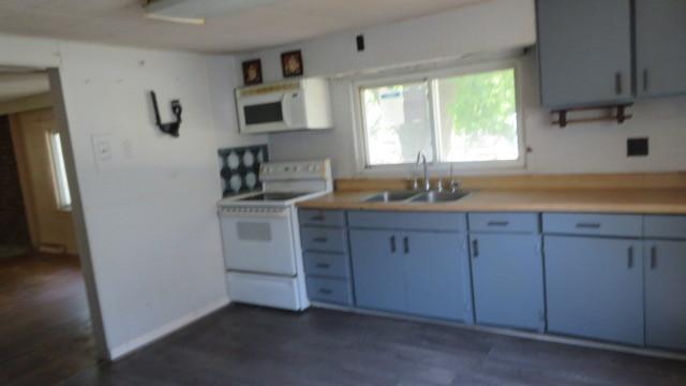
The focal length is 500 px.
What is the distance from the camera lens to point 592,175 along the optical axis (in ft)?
10.7

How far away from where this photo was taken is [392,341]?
3271 millimetres

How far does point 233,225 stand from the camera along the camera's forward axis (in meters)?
4.12

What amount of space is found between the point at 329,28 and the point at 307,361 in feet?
7.38

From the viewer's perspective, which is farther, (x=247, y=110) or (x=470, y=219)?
(x=247, y=110)

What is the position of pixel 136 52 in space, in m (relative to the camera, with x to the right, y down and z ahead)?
(-1.47, -1.00, 3.56)

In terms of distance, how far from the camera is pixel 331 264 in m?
3.79

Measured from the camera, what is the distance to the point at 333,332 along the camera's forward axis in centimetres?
349

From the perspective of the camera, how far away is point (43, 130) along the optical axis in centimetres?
670

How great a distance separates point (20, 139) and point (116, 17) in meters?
5.46

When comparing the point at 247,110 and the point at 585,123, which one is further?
the point at 247,110

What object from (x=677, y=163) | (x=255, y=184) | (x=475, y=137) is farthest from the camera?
(x=255, y=184)

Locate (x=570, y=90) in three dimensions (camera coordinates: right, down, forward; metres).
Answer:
(1.36, -0.61, 2.99)

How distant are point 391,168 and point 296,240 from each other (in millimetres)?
974

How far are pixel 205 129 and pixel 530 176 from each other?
2.53 meters

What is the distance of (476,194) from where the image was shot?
3.50 metres

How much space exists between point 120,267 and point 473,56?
284 centimetres

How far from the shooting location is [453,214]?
3.19 meters

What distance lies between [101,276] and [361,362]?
5.94 ft

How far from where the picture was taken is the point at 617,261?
275 centimetres

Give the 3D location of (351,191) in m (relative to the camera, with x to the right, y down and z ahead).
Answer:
(0.07, -0.01, 4.20)

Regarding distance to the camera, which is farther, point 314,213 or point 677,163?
point 314,213

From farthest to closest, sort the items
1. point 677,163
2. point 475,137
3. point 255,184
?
1. point 255,184
2. point 475,137
3. point 677,163
